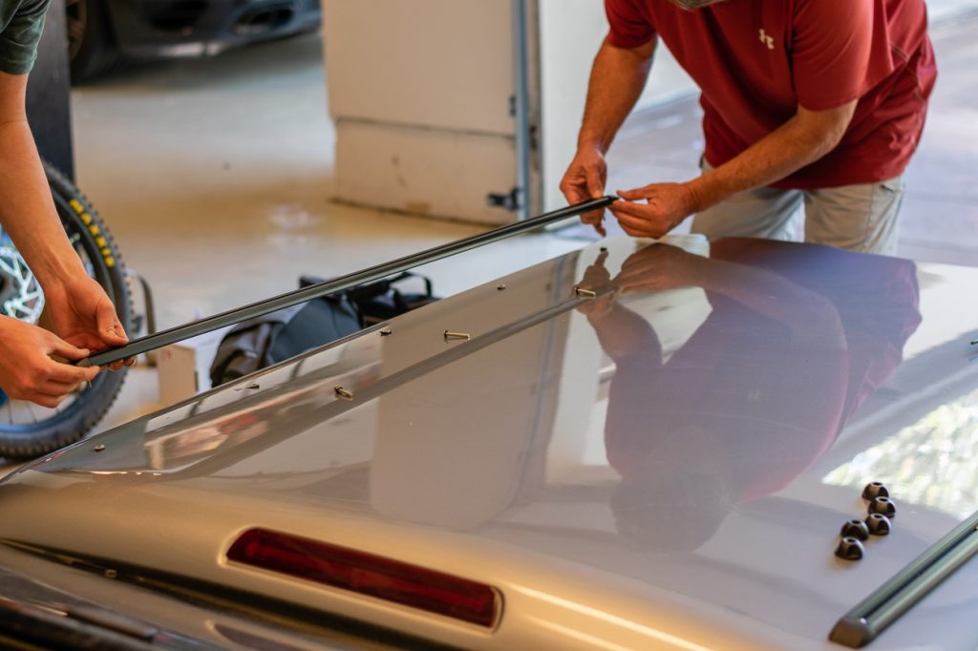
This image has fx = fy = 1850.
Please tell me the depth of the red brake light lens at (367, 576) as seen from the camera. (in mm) 2066 mm
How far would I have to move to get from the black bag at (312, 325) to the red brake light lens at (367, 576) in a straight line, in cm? 181 cm
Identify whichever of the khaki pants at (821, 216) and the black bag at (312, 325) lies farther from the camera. the black bag
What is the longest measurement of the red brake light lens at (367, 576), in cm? 30 cm
